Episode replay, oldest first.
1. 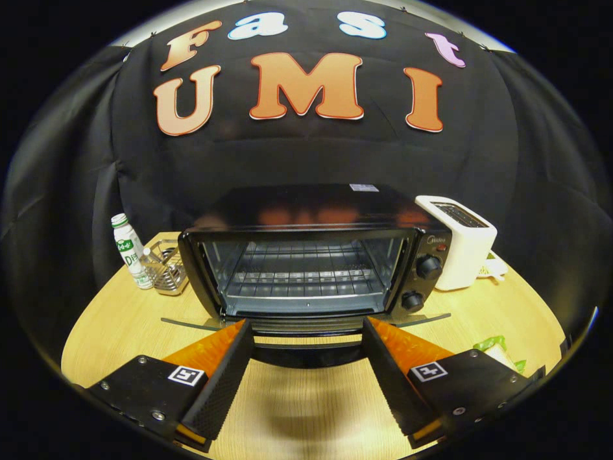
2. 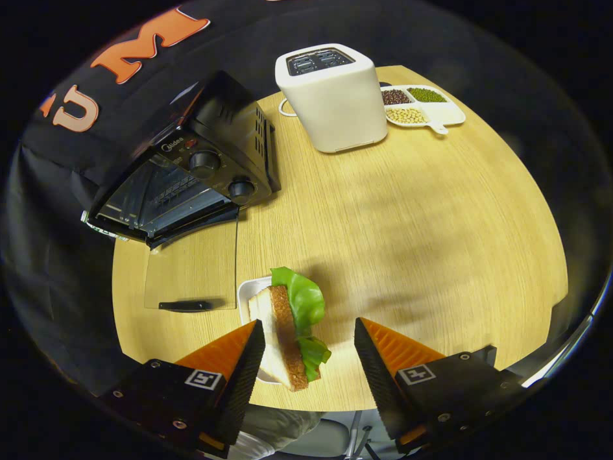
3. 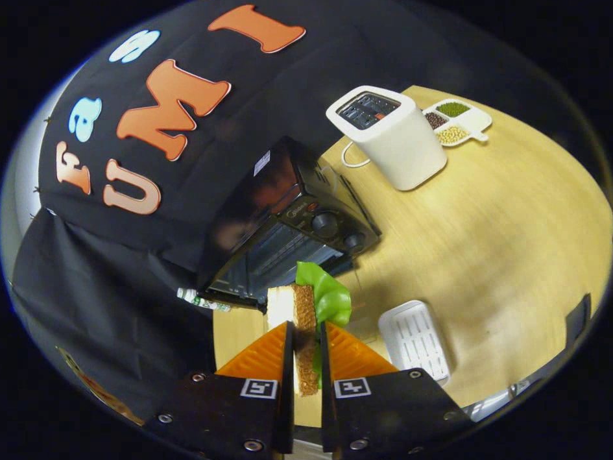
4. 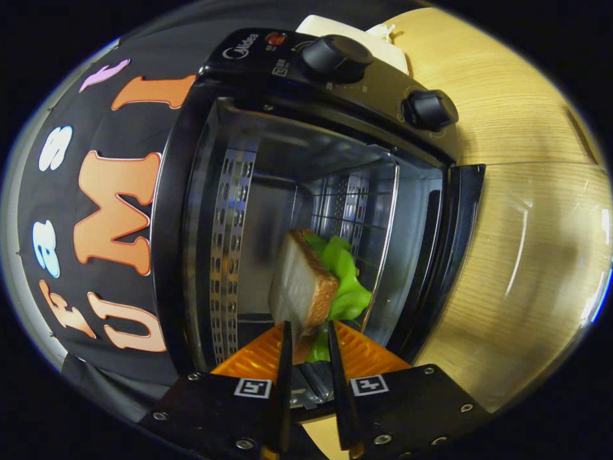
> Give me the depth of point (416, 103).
8.5 centimeters
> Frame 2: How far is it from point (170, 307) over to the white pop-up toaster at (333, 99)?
41.8 centimeters
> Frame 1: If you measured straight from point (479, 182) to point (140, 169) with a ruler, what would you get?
138.1 centimeters
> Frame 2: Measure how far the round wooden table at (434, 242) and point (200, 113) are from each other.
32.3 centimeters
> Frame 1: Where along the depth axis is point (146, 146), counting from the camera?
58.4 centimeters
